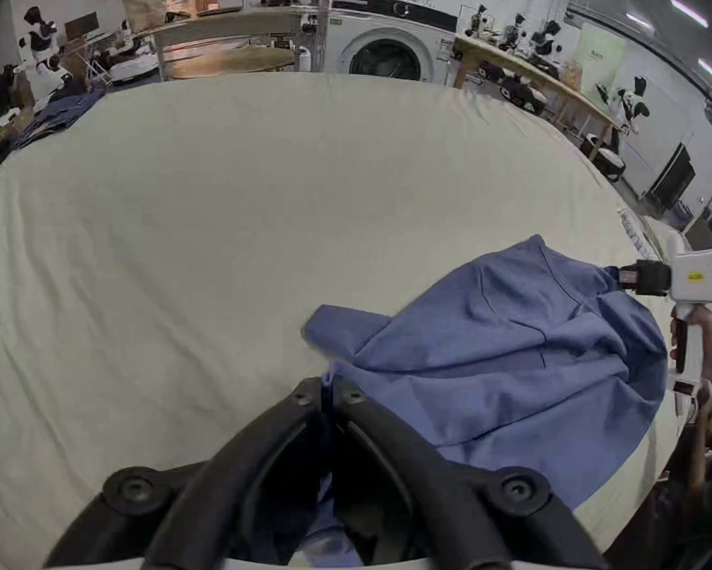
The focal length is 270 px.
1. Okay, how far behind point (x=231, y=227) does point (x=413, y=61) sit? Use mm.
Approximately 682 millimetres
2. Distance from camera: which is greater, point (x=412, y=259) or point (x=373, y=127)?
Point (x=373, y=127)
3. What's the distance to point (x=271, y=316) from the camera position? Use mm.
Approximately 217 millimetres
